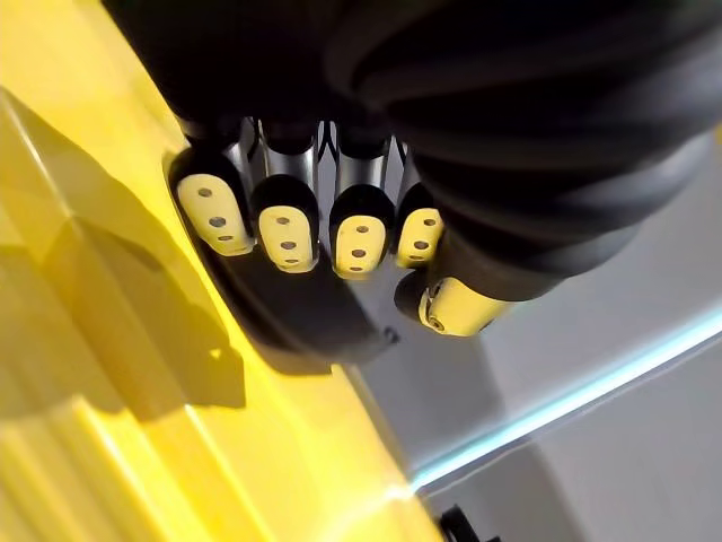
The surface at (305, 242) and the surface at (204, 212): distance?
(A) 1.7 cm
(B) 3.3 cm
(B) 3.3 cm
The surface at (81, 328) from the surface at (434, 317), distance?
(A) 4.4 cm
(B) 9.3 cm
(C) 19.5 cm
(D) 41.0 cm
(B) 9.3 cm
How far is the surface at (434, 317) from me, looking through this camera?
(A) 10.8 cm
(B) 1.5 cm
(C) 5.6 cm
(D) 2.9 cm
(A) 10.8 cm
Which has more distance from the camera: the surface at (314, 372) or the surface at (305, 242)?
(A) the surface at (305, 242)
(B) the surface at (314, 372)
(B) the surface at (314, 372)
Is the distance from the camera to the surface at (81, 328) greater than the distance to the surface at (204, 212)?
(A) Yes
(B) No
(B) No
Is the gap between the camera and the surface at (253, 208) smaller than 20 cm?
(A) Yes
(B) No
(A) Yes
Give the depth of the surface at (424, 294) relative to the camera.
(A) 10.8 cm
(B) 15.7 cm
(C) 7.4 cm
(A) 10.8 cm
